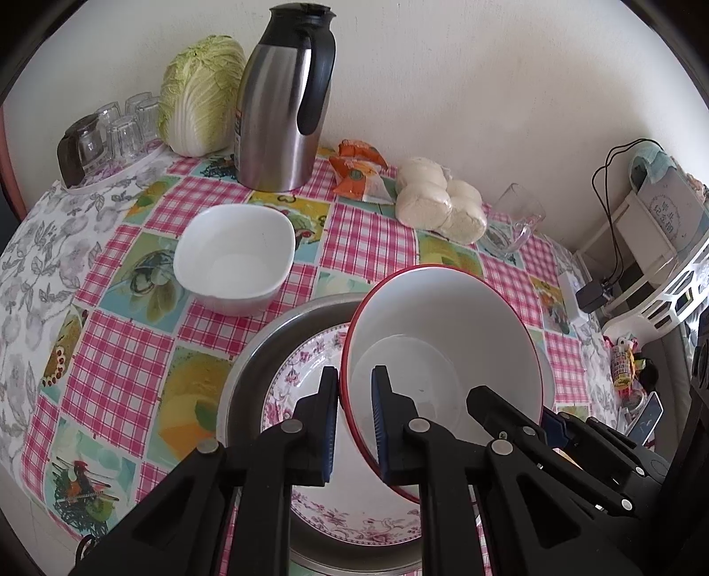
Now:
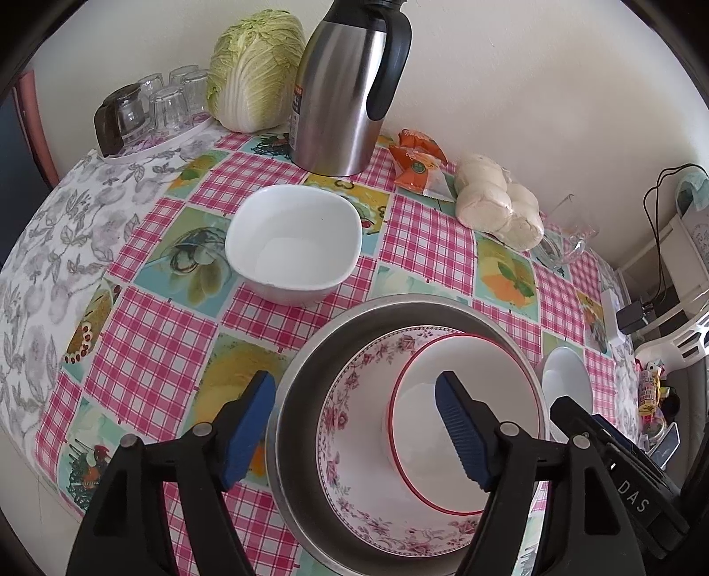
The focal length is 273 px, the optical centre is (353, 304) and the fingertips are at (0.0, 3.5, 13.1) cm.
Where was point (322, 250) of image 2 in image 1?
[260, 262]
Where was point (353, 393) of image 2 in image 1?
[295, 390]
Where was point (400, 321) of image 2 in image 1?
[335, 319]
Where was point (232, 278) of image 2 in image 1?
[185, 295]
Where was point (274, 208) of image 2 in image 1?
[215, 228]
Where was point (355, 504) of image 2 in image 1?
[308, 495]
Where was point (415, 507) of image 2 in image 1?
[372, 497]
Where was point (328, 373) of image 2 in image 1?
[268, 373]
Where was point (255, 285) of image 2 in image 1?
[203, 299]
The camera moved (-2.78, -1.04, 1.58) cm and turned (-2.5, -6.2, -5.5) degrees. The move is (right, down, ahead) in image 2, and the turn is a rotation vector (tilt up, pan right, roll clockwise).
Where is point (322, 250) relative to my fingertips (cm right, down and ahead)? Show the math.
Same point in image 1: (260, 262)
Lens distortion: too large to triangulate
Depth by eye ≈ 27.3 cm
Right of the camera = (x − centre x) × depth / focal length = (322 − 353) × 27.3 / 273 = -3.1 cm
Down from the camera = (y − centre y) × depth / focal length = (250 − 304) × 27.3 / 273 = -5.4 cm
Offset = (right, down, depth) − fingertips = (-3.1, -5.4, 27.3) − (0.0, 3.5, 13.1) = (-3.1, -8.9, 14.2) cm
Between the fingers? no
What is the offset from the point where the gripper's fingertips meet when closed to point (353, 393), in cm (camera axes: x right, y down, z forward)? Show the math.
Same point in image 1: (295, 390)
Lens distortion: too large to triangulate
Depth by eye ≈ 18.8 cm
Right of the camera ≈ 0.0 cm
Down from the camera ≈ 6.4 cm
Offset = (right, down, depth) − fingertips = (0.0, 6.4, 18.8) − (0.0, 3.5, 13.1) = (0.0, 2.9, 5.7) cm
Between the fingers? no
